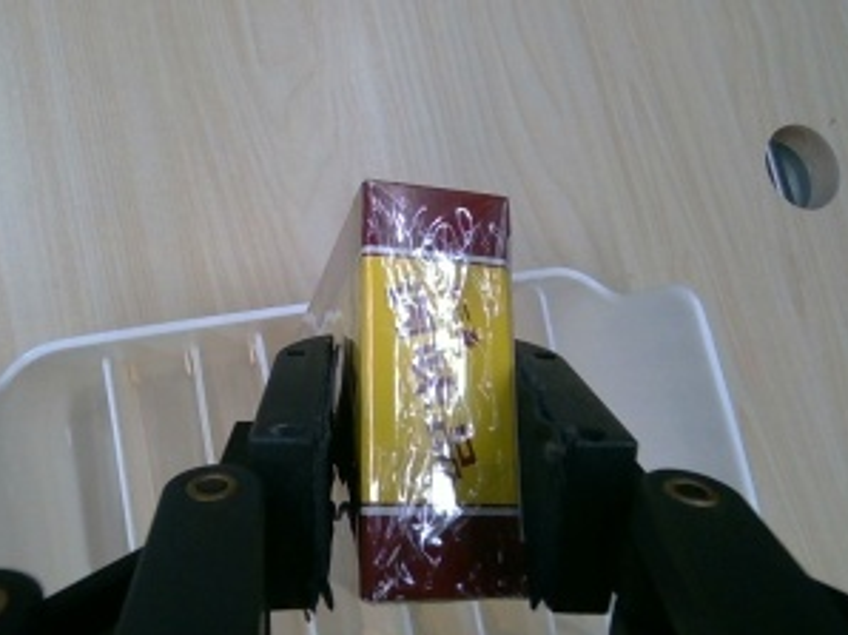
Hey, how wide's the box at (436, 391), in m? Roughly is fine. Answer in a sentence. My estimate is 0.02 m.
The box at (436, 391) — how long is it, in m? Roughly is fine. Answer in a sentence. I'd put the box at (436, 391) at 0.06 m.
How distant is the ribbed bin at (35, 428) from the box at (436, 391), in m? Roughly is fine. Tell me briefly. roughly 0.21 m
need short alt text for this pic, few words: Gripper holding a shiny maroon and yellow box
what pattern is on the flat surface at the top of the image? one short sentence It has a pale wood grain pattern.
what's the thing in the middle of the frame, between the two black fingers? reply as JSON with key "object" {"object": "box"}
